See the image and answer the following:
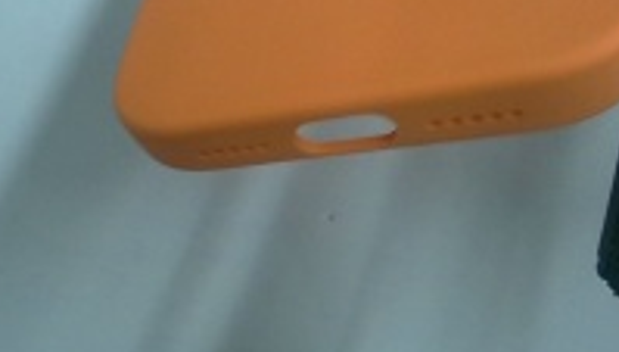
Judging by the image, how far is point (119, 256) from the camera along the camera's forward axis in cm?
16.3

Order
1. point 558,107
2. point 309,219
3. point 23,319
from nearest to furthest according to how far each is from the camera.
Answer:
point 558,107 → point 23,319 → point 309,219

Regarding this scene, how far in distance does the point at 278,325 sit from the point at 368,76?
0.085 meters

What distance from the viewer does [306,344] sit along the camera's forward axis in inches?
6.55

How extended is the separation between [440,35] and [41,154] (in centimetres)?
11.3

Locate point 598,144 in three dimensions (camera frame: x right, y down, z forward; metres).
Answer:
(0.081, -0.010, 0.206)

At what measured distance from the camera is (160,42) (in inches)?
4.56

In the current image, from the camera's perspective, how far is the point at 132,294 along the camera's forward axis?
0.529 ft

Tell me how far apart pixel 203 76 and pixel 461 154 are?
10.5cm

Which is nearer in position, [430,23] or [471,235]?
[430,23]

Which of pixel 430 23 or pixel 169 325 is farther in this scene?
pixel 169 325

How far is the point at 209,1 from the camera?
4.61 inches

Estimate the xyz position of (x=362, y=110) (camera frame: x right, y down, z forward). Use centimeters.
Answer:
(0.7, -1.0, 9.9)

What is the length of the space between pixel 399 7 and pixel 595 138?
0.405 ft

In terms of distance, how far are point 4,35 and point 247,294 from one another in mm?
98

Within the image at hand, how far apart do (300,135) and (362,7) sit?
2.2 centimetres

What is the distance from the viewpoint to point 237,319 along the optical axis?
0.165 meters

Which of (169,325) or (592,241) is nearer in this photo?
(169,325)

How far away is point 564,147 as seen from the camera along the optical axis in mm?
203

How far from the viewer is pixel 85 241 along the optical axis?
0.163 metres

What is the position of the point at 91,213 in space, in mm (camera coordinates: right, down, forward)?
(-55, 10, 166)

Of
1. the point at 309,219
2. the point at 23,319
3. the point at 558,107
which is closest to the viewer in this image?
the point at 558,107

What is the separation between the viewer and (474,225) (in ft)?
0.615
